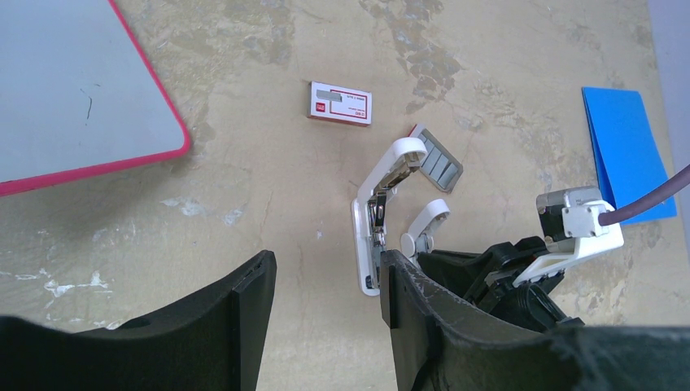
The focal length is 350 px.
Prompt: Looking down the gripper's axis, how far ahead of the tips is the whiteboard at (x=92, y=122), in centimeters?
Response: Around 11 centimeters forward.

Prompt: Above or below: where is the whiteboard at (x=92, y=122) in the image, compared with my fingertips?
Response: The whiteboard at (x=92, y=122) appears above the fingertips in the image.

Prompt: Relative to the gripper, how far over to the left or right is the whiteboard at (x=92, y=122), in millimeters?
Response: 161 millimeters to the left or so.

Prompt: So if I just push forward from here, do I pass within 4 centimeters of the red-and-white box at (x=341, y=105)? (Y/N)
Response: N.

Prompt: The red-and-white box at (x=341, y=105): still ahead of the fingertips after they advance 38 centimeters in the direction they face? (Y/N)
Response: N.

